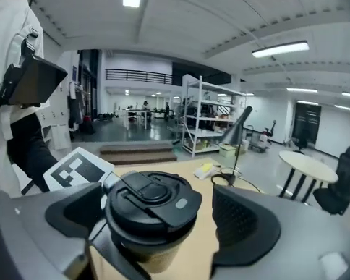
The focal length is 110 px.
Distance of the surface at (202, 40) from the lens? A rough figure will do.

1.8 m.

distance from the surface at (202, 40) to the surface at (135, 35)? A rough figure will do.

1.4 m.

Given the surface at (196, 55) and the surface at (251, 152), return the one closer to the camera.

The surface at (196, 55).

dist the surface at (230, 43) to the surface at (251, 152)? A rough figure will do.

3.1 m.

How far is the surface at (135, 35) from where the picture was taken? A rough figure will do.

1.5 m.

How much distance separates the camera from the surface at (230, 43)? A rough figure will do.

1.7 m.

